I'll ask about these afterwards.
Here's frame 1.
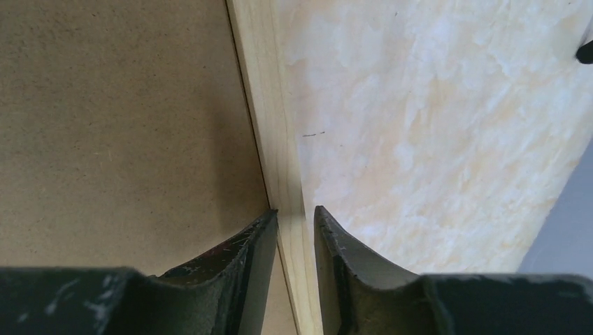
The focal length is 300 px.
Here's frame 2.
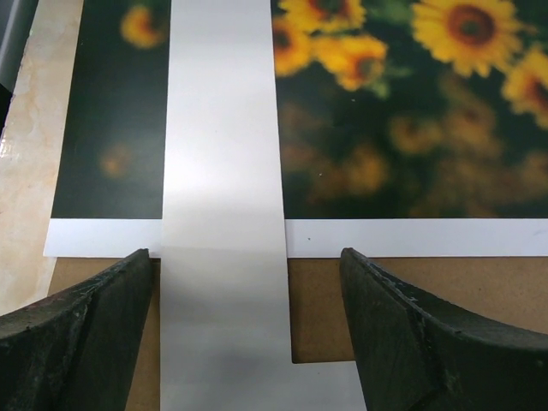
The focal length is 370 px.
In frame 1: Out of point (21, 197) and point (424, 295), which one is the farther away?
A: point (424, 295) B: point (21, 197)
B
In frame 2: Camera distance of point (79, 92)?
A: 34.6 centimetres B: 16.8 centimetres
B
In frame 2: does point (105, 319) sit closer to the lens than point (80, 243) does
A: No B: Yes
B
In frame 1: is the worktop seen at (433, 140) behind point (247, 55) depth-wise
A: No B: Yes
B
